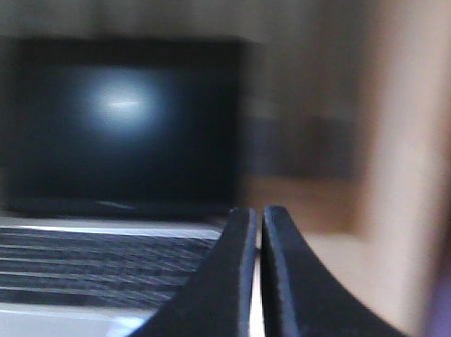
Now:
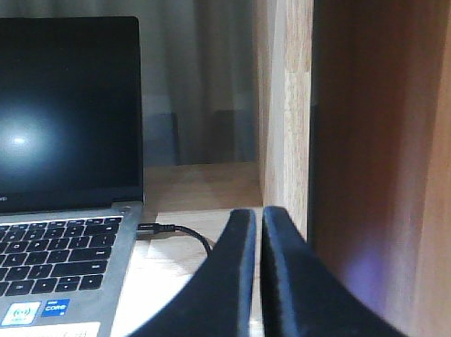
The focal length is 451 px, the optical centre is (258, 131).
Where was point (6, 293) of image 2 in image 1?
[112, 306]
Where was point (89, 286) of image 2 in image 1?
hidden
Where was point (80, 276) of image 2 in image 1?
hidden
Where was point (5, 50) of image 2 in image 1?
[113, 64]
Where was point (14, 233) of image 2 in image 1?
[117, 240]
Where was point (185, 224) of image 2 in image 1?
hidden
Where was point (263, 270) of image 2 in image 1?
on the gripper
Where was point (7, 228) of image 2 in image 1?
[111, 234]
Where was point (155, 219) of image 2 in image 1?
hidden
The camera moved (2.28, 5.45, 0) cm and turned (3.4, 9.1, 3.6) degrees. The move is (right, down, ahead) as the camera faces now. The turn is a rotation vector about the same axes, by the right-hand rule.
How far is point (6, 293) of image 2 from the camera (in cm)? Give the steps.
Match in image 1: (112, 306)
Lens distortion: small
Corrected for the turn = (112, 306) rotated by (-3.4, -9.1, -3.6) degrees = (36, 363)
Shift in y = 363 - 293 = 70 px
Pixels from centre = 363 - 131 = 232 px
Depth = (focal length * move down - pixels from centre * move ahead) / shift = (451 * 5.45 - 232 * 0) / 70 = (2457.95 - 0) / 70 = 2457.95 / 70 = 35.1 cm
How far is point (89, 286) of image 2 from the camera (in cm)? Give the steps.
Match in image 1: hidden, so can't triangulate
Depth: about 35.8 cm
